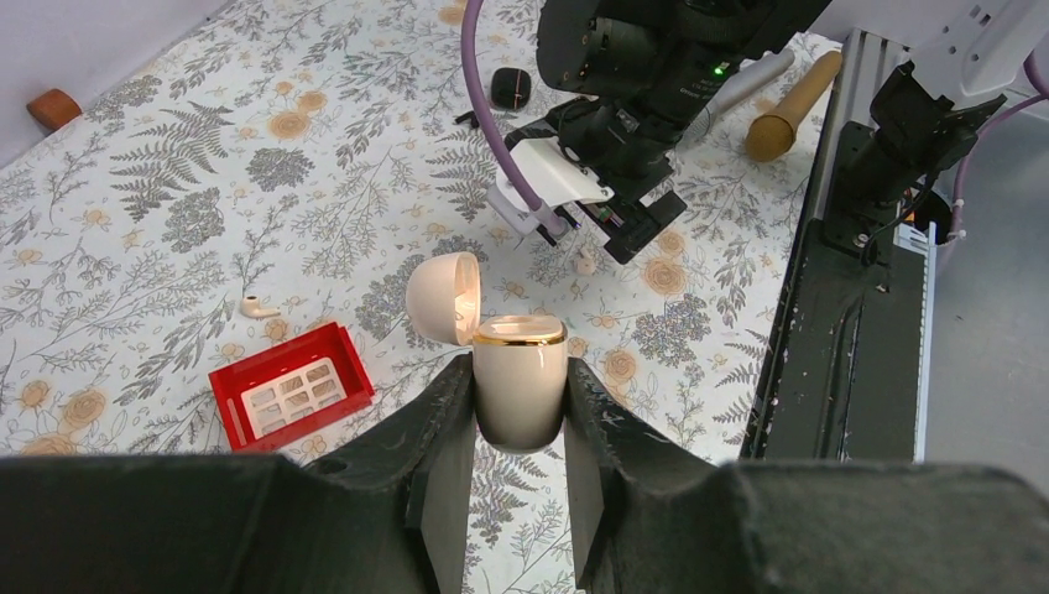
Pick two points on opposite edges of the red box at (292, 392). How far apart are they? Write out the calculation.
True size ≈ 7.1 cm
Edges: (273, 348), (309, 433)
Apparent size = √((309 − 273)² + (433 − 348)²) = 92 px
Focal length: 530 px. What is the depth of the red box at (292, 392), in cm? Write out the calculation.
Distance = focal length × true size ÷ apparent size = 530 × 7.1 ÷ 92 = 40.9 cm
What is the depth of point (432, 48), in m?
0.632
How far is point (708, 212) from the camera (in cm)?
54.9
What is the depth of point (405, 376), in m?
0.431
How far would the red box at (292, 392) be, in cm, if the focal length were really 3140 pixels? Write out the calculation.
Distance = focal length × true size ÷ apparent size = 3140 × 7.1 ÷ 92 = 242.3 cm
